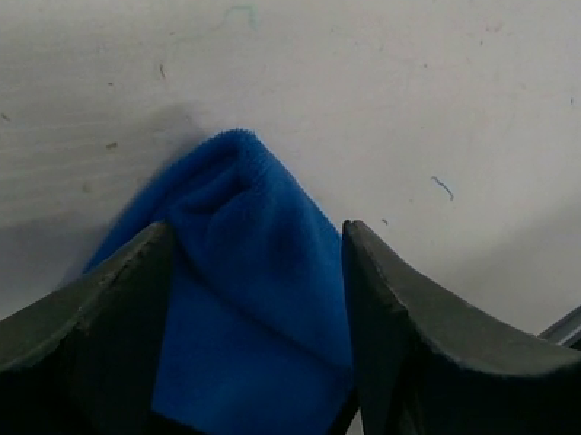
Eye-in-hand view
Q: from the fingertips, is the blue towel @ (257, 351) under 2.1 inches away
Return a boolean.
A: False
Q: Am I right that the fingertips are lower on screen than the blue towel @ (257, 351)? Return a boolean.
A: False
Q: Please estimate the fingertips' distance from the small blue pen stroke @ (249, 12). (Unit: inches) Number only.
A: 3.5
